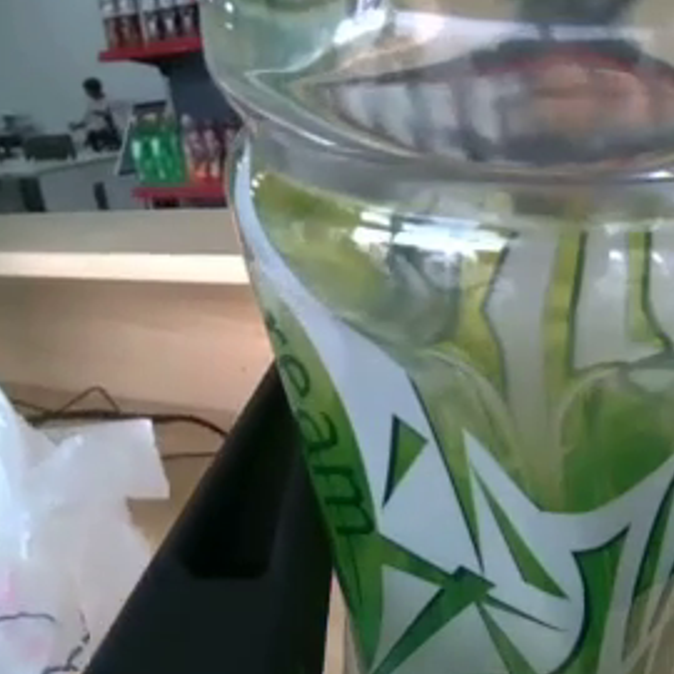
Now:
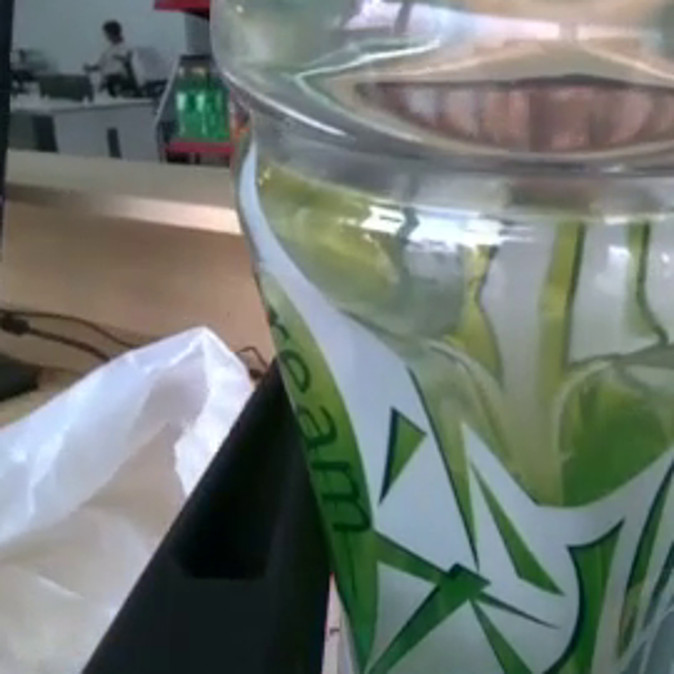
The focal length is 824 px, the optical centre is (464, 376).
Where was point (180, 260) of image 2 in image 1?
[54, 312]
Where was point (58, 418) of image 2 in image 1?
out of view
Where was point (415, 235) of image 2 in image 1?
moved
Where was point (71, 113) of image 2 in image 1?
[56, 172]
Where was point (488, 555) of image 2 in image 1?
moved
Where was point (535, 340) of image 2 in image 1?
moved
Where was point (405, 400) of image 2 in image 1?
moved
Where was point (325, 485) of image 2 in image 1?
on the gripper
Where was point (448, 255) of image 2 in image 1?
moved
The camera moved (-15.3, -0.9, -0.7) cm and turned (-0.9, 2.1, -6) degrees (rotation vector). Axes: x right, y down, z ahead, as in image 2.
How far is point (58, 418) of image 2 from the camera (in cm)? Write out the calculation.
Match in image 1: out of view, so can't triangulate
Estimated depth: about 46.6 cm
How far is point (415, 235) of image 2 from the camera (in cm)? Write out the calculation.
Match in image 1: it moved, so can't triangulate
Estimated depth: about 6.8 cm
